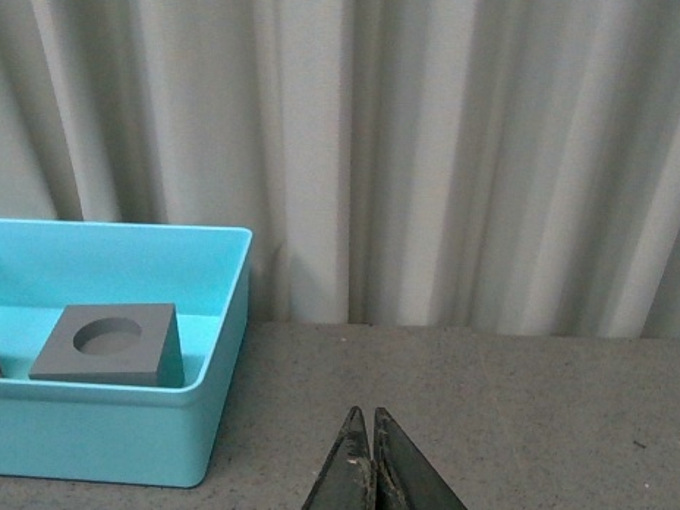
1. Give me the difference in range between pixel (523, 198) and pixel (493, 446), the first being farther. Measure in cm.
Pixel (523, 198) is farther by 12.5 centimetres.
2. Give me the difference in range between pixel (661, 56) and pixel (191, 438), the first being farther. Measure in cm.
I'd say 14.6 centimetres.
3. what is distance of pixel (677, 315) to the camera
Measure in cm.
That's 63.8 centimetres.
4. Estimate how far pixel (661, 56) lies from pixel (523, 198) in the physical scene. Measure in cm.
Around 16.1 centimetres.
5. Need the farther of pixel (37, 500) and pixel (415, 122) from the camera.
Pixel (415, 122), I'd say.
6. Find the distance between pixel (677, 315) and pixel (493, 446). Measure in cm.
I get 31.2 centimetres.
